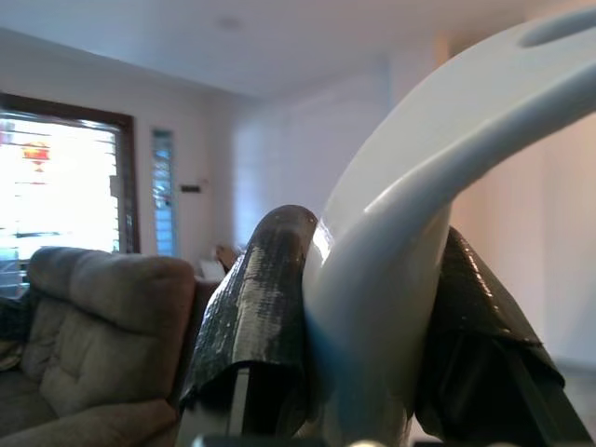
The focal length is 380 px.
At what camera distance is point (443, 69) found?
74 millimetres

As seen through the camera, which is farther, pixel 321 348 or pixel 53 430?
pixel 53 430

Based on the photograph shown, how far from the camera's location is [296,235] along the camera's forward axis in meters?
0.07

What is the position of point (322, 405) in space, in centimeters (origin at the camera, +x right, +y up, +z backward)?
(0.4, -3.1, -6.3)

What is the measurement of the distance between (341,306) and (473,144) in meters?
0.03

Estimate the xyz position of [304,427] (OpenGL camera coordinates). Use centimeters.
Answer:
(0.1, -3.5, -6.3)

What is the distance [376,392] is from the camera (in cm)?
6.1

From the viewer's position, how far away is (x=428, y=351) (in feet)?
0.20

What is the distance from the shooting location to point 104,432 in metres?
0.89

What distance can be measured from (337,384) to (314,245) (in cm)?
2.3

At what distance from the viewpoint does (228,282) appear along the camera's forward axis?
66 millimetres

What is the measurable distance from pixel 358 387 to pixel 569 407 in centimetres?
3.3

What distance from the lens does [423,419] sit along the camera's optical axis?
0.07m

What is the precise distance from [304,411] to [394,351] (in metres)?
0.02

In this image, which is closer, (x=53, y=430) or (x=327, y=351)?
(x=327, y=351)

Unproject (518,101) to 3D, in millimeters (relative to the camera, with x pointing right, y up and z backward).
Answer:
(35, 19, -61)

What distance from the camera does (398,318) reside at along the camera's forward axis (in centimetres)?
5.7

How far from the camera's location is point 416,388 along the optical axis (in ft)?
0.21

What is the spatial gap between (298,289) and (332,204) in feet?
0.05
